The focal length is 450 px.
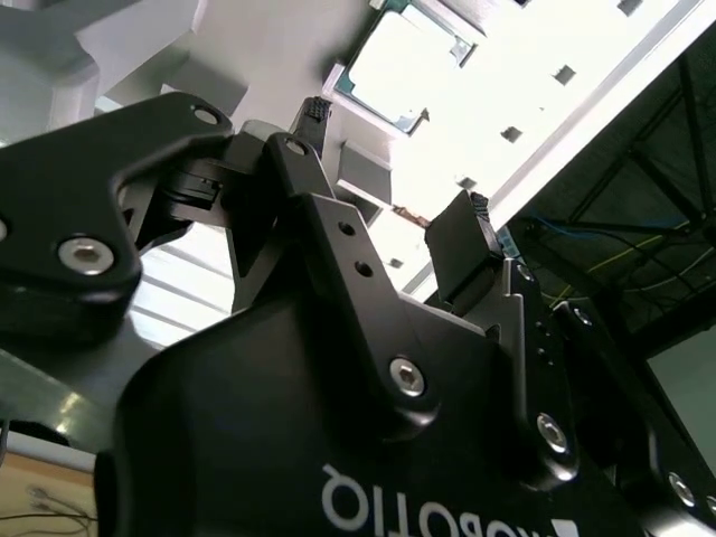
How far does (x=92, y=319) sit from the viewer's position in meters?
0.061

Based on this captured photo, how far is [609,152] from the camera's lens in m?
1.080

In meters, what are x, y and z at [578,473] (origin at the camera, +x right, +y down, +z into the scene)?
(0.043, 0.040, 0.084)

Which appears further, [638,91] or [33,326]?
[638,91]

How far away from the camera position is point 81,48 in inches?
4.35

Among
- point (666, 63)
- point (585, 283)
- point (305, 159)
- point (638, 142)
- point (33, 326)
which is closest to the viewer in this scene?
point (33, 326)

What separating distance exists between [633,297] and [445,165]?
4.704ft

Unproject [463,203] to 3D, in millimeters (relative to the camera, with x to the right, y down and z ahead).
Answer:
(38, -22, 156)

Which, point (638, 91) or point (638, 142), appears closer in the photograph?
point (638, 91)

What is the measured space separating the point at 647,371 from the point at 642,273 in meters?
0.359

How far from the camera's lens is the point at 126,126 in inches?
3.42

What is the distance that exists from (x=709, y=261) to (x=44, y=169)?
5.464 feet

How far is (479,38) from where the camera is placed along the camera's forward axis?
21.0 cm

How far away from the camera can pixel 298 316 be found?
7.9cm

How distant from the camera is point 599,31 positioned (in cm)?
22.3

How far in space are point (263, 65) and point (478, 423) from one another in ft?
0.704

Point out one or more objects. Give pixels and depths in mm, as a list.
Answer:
- cpu (407, 63): 215 mm

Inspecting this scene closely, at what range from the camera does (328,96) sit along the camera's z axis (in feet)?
0.785
